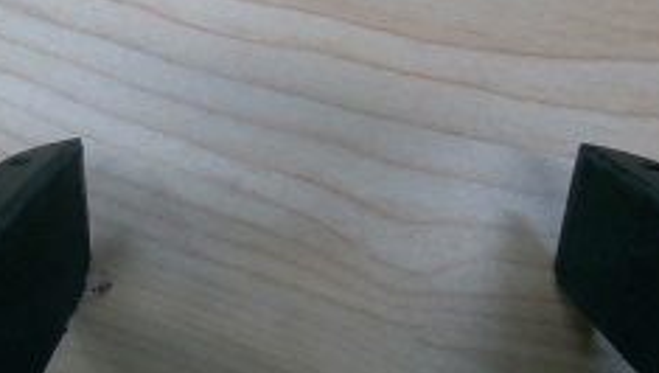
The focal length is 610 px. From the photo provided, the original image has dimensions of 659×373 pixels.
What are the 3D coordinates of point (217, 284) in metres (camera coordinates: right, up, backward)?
(-0.019, -0.016, -0.101)

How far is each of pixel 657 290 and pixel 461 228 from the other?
1.43 inches

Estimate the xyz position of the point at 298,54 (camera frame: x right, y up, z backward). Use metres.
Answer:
(-0.006, 0.026, -0.119)

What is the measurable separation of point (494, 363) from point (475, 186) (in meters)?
0.03

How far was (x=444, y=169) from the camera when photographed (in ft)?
0.37

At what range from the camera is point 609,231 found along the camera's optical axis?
0.08 metres

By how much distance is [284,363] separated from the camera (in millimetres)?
97

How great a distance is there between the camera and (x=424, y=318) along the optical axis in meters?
0.10

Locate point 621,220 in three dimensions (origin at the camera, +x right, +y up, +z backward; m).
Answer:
(0.037, -0.004, -0.082)

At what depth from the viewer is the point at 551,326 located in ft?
0.34

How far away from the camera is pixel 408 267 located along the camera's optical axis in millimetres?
105

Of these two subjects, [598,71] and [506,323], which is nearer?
[506,323]

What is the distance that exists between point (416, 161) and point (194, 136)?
4.1 centimetres

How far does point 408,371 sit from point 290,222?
30mm

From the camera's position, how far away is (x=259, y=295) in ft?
0.33

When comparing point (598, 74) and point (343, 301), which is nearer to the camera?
point (343, 301)

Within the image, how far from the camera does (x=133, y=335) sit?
0.10 metres

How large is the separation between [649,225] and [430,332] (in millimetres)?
38

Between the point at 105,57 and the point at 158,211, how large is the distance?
0.04m

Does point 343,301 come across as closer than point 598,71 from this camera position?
Yes

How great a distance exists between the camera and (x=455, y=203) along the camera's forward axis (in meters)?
0.11
